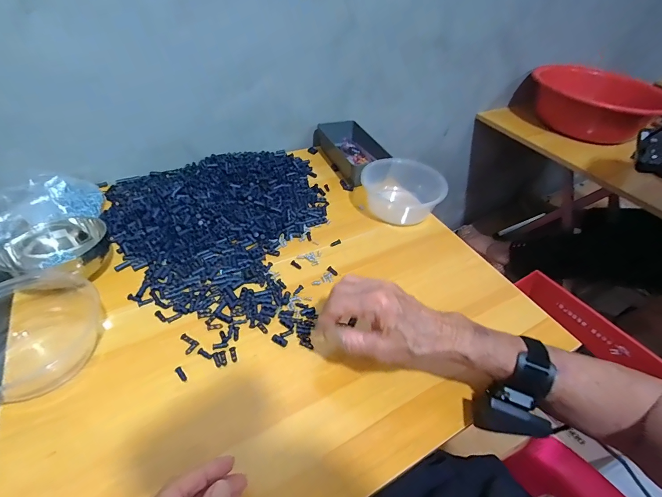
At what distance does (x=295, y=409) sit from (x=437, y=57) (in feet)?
2.572

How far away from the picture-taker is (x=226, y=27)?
61.5 cm

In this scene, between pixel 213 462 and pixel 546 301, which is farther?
pixel 546 301

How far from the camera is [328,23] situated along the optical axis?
25.24 inches

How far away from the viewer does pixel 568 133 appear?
0.899 metres

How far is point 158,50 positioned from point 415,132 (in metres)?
0.602

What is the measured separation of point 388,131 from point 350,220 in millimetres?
388

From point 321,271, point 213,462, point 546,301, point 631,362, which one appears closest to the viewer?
point 213,462

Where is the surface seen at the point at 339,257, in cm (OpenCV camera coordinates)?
(1.4, 1.4, 52.1)

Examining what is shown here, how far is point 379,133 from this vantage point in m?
0.856

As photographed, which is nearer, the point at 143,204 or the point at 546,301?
the point at 143,204

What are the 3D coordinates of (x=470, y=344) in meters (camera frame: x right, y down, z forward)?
(0.135, 0.092, 0.329)

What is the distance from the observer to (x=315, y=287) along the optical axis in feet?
1.560

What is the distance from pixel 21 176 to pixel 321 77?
21.16 inches

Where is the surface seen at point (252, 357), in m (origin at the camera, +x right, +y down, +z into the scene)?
(-0.088, 0.122, 0.400)

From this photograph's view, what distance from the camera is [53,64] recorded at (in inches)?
21.93

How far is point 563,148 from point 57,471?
1.189m

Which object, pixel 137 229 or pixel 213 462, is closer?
pixel 213 462

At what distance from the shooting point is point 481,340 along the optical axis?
0.330m

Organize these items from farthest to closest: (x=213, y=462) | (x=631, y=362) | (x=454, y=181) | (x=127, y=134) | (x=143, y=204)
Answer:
(x=454, y=181) > (x=631, y=362) > (x=127, y=134) > (x=143, y=204) > (x=213, y=462)

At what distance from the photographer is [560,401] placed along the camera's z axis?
32.2cm

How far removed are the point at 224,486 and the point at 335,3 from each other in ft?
2.375

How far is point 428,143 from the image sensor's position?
0.947 metres
